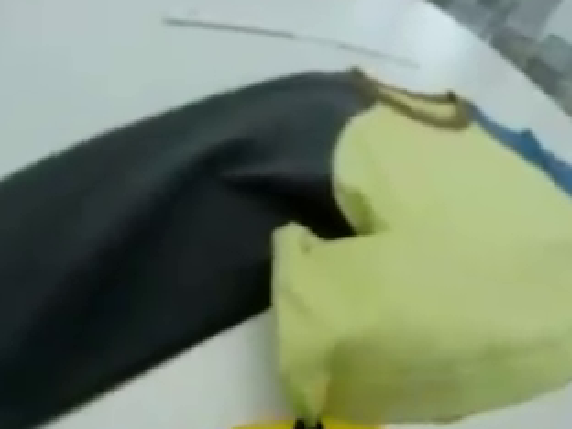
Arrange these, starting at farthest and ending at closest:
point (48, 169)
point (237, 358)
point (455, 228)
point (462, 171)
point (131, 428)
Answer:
1. point (462, 171)
2. point (455, 228)
3. point (48, 169)
4. point (237, 358)
5. point (131, 428)

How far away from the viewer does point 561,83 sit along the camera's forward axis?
101.20 inches

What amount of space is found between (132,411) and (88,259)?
62mm

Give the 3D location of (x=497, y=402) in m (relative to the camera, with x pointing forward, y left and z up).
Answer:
(0.138, -0.093, -0.080)

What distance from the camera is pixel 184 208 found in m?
0.168

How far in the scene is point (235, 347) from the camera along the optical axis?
131mm

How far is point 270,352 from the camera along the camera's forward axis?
134 mm

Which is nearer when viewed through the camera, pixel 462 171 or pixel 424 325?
pixel 424 325

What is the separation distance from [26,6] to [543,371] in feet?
1.761

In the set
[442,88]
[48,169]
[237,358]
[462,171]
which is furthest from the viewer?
[442,88]

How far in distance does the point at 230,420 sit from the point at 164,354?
0.031m

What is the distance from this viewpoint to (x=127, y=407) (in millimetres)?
104

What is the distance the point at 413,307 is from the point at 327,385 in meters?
0.050

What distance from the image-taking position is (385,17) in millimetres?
591

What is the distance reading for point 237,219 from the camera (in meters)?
0.172

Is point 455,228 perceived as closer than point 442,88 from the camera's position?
Yes

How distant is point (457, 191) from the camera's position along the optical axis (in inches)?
9.53

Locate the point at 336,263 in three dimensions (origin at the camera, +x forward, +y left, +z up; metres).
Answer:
(0.153, -0.020, -0.019)

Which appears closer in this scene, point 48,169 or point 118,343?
point 118,343

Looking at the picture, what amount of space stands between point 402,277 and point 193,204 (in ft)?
0.314

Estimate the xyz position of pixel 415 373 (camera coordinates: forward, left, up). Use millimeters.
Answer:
(131, -48, -59)

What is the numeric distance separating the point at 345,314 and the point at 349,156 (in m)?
0.101

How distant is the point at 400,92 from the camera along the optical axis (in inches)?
13.24
